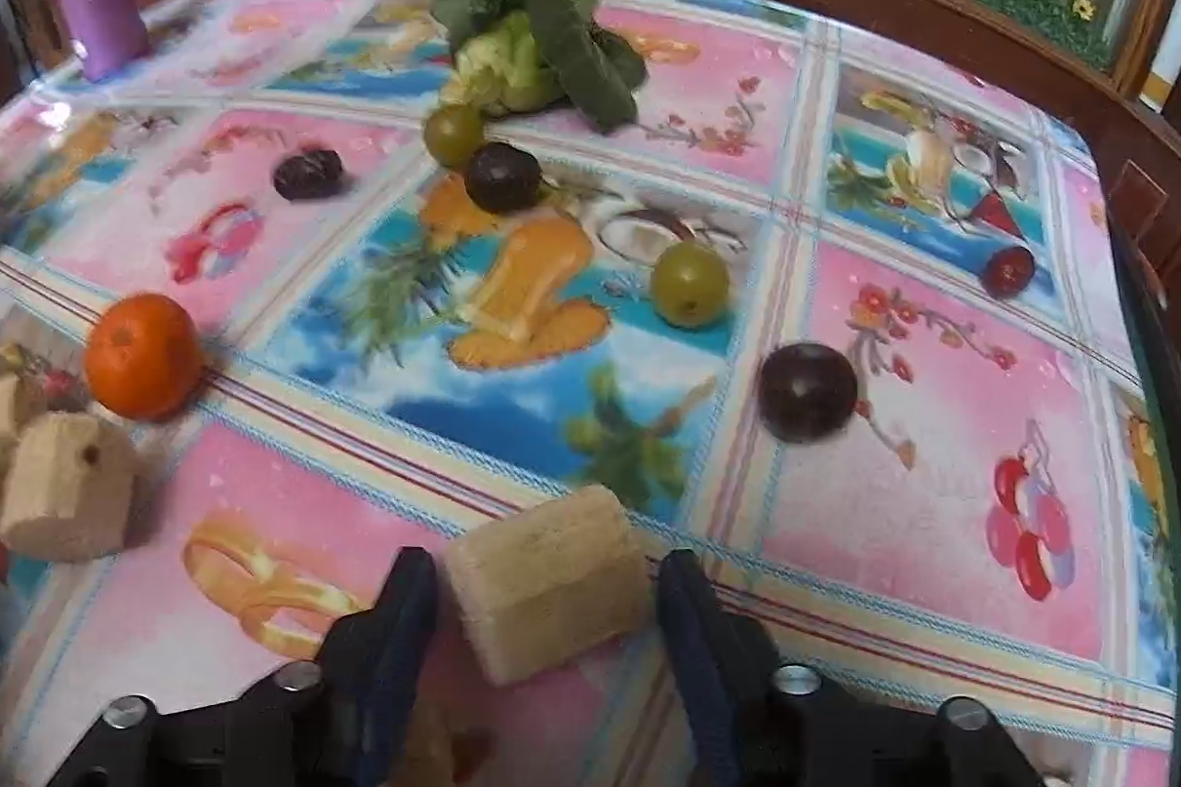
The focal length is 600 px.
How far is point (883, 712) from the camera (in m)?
0.069
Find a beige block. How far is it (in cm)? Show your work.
Location: (549, 597)
Edge pixels: (460, 621), (644, 542)
Span in pixels = √((644 - 460)² + (621 - 542)²) = 200 px
True span ≈ 3.5 cm
Distance from the camera = focal length · true span / span in pixels = 600 · 3.5 / 200 = 10.5 cm
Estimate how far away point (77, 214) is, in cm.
21.3
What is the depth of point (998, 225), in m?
0.210
